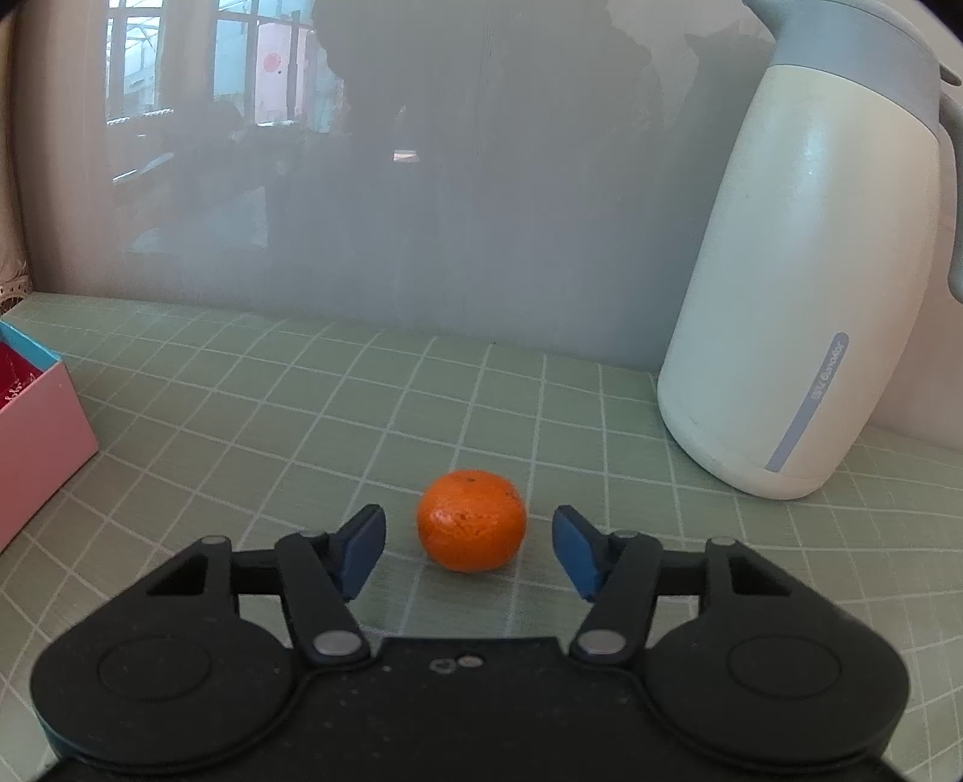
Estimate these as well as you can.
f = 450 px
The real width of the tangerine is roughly 4cm.
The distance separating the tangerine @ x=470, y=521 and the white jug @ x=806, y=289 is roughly 17cm.
